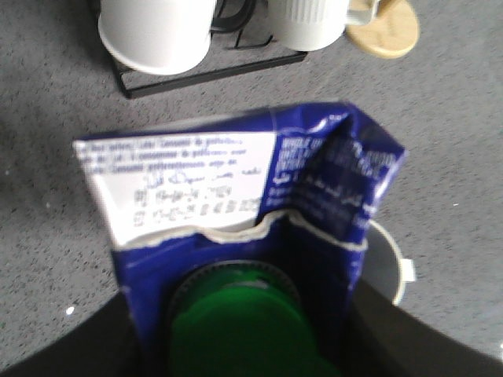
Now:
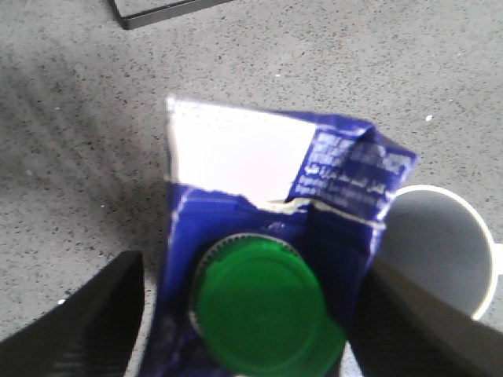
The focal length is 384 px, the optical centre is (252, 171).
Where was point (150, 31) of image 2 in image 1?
[147, 101]
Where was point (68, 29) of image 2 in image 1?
[83, 97]
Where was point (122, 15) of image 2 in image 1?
[126, 88]
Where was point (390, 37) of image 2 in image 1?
hidden
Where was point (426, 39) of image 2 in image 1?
hidden
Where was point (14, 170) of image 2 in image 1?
[34, 204]
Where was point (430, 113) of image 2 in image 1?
hidden
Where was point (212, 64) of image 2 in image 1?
hidden
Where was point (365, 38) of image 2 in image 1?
hidden
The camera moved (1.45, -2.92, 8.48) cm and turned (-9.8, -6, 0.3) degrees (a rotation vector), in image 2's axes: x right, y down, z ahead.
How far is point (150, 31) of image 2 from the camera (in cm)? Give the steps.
Same point in image 1: (147, 101)
Lens distortion: small
With the camera's turn undone = (147, 101) rotated by (9.8, 6, -0.3) degrees = (185, 33)
Parallax in x = 185 - 150 = 35 px
Pixels from centre = 185 - 252 = -67 px
Depth = (focal length * move right - pixels from centre * move ahead) / parallax = (384 * 1.45 - (-67) * 8.48) / 35 = (556.8 - (-568.16)) / 35 = 1124.96 / 35 = 32.1 cm
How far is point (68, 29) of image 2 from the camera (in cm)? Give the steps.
Same point in image 1: (83, 97)
Lens distortion: small
With the camera's turn undone = (83, 97) rotated by (9.8, 6, -0.3) degrees = (122, 31)
Parallax in x = 122 - 68 = 54 px
Pixels from centre = 122 - 252 = -130 px
Depth = (focal length * move right - pixels from centre * move ahead) / parallax = (384 * 1.45 - (-130) * 8.48) / 54 = (556.8 - (-1102.4)) / 54 = 1659.2 / 54 = 30.7 cm
